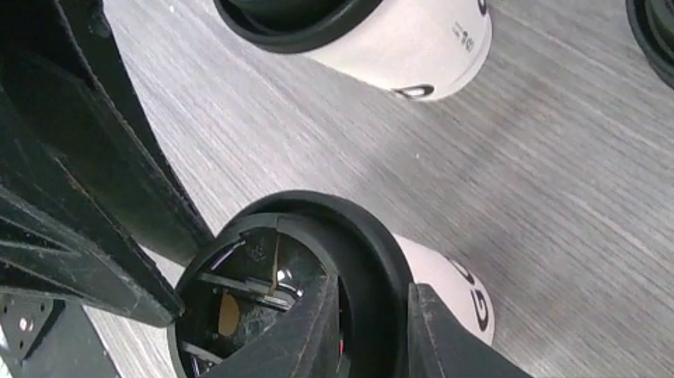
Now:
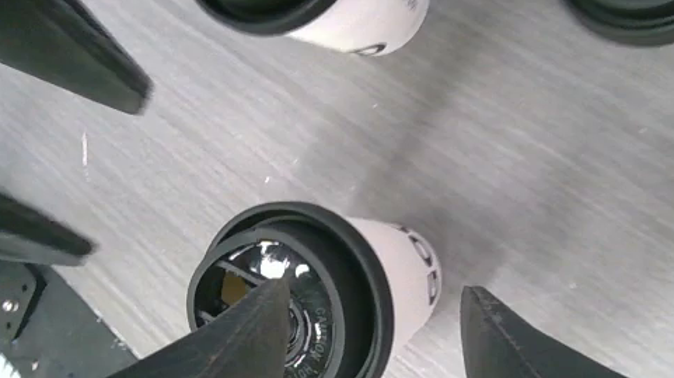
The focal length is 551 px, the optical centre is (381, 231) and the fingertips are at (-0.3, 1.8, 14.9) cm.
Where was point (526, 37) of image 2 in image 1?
[599, 91]
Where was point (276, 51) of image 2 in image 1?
[320, 87]
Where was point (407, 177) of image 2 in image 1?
[442, 239]
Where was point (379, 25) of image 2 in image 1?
[424, 62]
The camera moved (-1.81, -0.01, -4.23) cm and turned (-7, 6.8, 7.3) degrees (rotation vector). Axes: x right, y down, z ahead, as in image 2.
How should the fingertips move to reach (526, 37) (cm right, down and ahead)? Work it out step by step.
In image 1: (599, 91)
Lens distortion: small
Corrected for the turn = (599, 91) rotated by (7, -6.8, -7.3) degrees = (510, 1)
Shift in y = 1 - 37 = -36 px
Pixels from centre = 1 - 231 = -230 px
Depth = (focal length · move down - pixels from centre · move ahead) / shift = (551 · (-0.01) - (-230) · (-4.23)) / (-36) = (-5.51 - 972.9) / (-36) = -978.41 / (-36) = 27.2 cm
Right of the camera = (x - centre x) · depth / focal length = (526 - 381) · 27.2 / 551 = 7.2 cm
Down from the camera = (y - centre y) · depth / focal length = (37 - 231) · 27.2 / 551 = -9.6 cm
Offset = (right, down, depth) - fingertips = (7.2, -9.6, 27.2) - (-0.3, 1.8, 14.9) = (7.5, -11.4, 12.3) cm
Is that point where the fingertips would close? no
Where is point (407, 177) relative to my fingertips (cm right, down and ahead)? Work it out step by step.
In image 1: (442, 239)
Lens distortion: small
Corrected for the turn = (442, 239) rotated by (7, -6.8, -7.3) degrees = (373, 168)
Shift in x = 373 - 407 = -34 px
Pixels from centre = 373 - 381 = -8 px
Depth = (focal length · move right - pixels from centre · move ahead) / shift = (551 · (-1.81) - (-8) · (-4.23)) / (-34) = (-997.31 - 33.84) / (-34) = -1031.15 / (-34) = 30.3 cm
Right of the camera = (x - centre x) · depth / focal length = (407 - 381) · 30.3 / 551 = 1.4 cm
Down from the camera = (y - centre y) · depth / focal length = (177 - 231) · 30.3 / 551 = -3.0 cm
Offset = (right, down, depth) - fingertips = (1.4, -3.0, 30.3) - (-0.3, 1.8, 14.9) = (1.7, -4.8, 15.4) cm
Is that point where the fingertips would close? no
